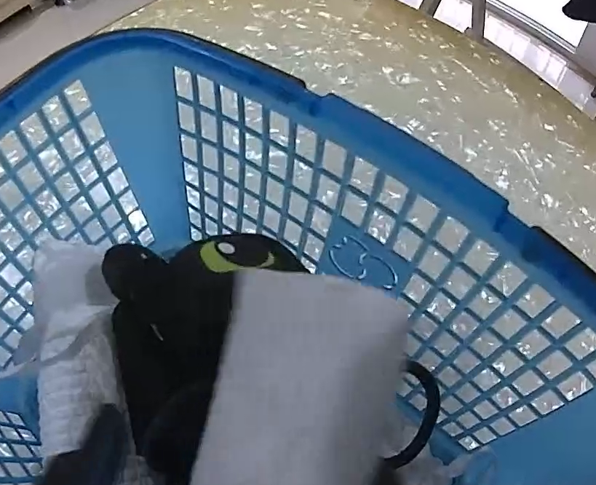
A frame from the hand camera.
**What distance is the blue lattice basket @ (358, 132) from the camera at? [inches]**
about 5.3 inches

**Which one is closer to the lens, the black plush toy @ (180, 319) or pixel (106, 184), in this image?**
the black plush toy @ (180, 319)

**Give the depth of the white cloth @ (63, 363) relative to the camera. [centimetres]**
about 14.4 centimetres

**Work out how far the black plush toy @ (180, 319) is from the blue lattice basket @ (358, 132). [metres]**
about 0.082 metres

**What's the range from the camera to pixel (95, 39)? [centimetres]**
about 15.4 centimetres

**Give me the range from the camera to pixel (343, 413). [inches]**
about 3.2 inches

